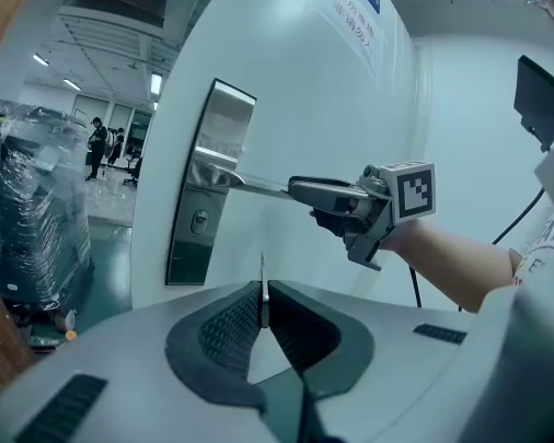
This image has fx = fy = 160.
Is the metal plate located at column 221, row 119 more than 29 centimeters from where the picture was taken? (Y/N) N
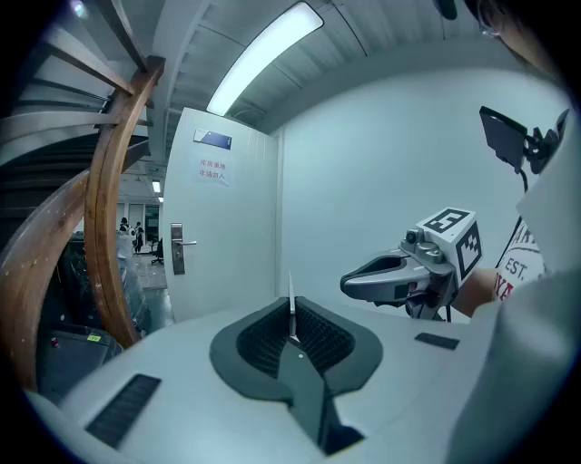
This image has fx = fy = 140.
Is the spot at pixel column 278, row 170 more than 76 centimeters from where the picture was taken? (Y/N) Y
